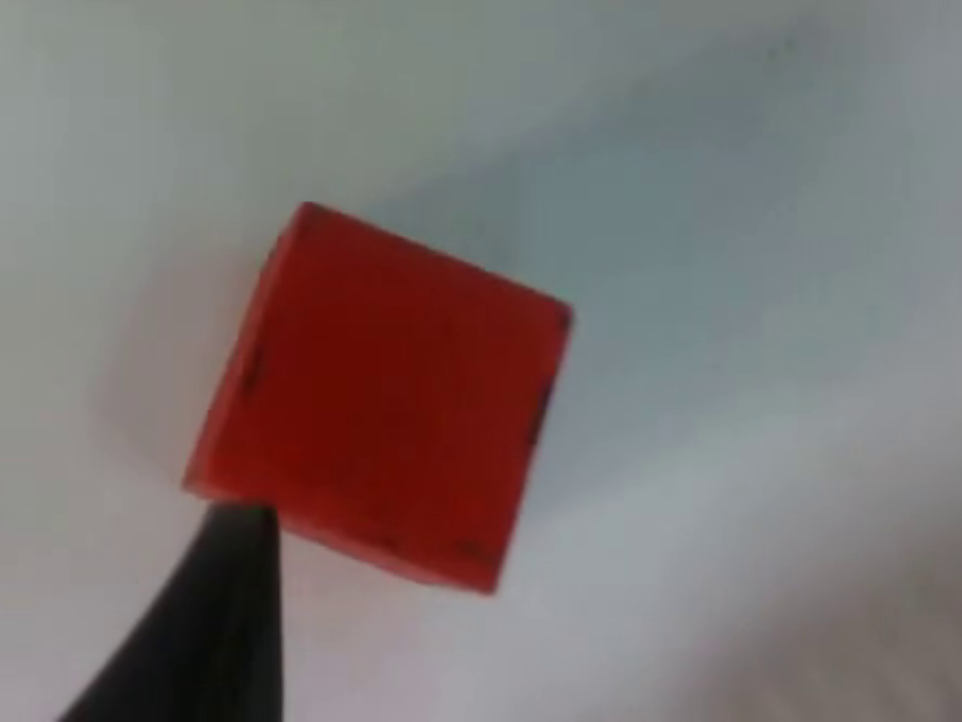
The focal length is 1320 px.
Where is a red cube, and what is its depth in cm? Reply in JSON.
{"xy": [382, 397], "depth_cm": 21.0}
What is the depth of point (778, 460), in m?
0.270
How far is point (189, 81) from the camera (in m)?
0.271
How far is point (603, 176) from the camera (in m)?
0.280
